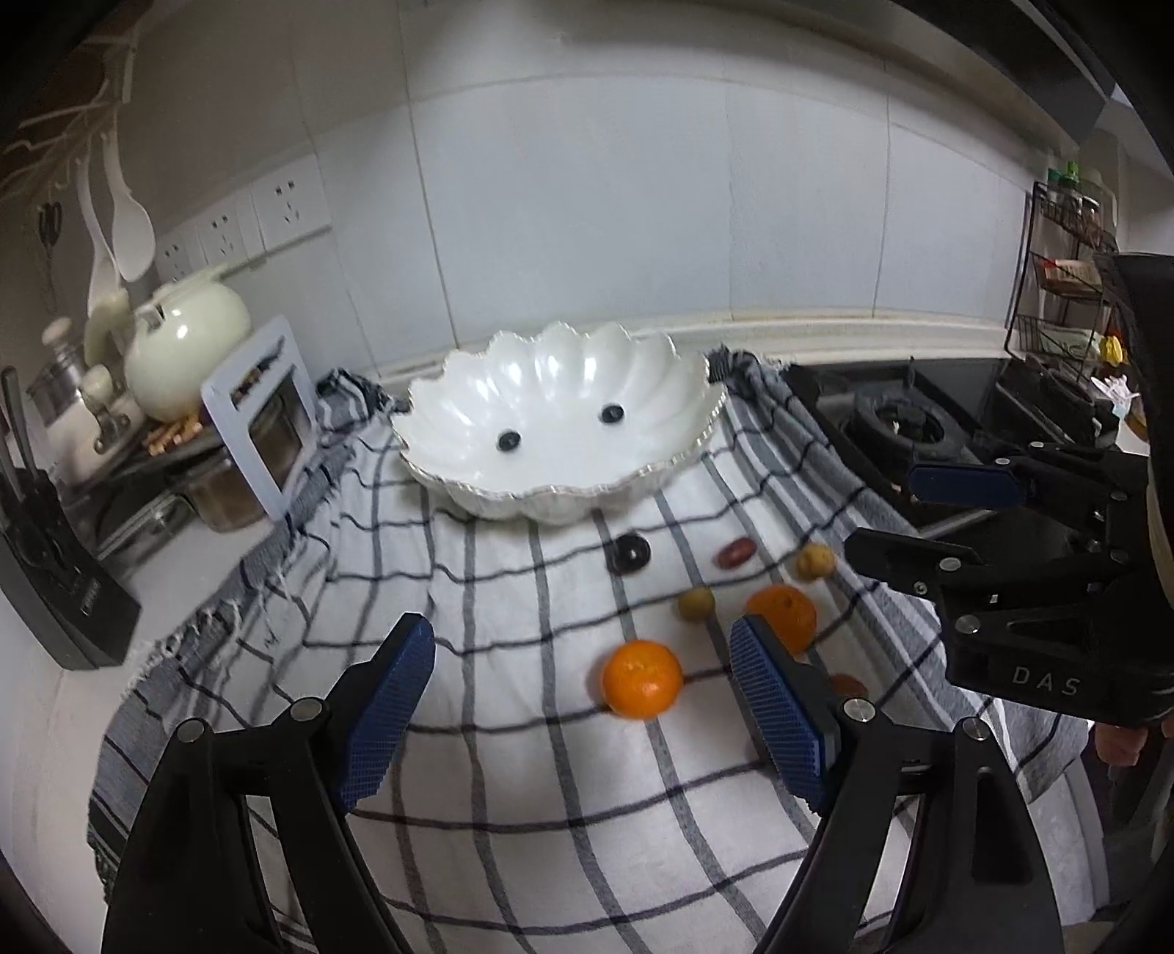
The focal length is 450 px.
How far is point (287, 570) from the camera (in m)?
0.33
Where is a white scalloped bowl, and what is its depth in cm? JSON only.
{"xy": [563, 430], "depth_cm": 43.3}
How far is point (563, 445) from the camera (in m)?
0.41
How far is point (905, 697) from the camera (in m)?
0.20
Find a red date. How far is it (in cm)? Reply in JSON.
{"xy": [736, 550], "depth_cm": 29.9}
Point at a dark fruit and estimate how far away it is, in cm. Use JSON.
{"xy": [629, 553], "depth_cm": 29.9}
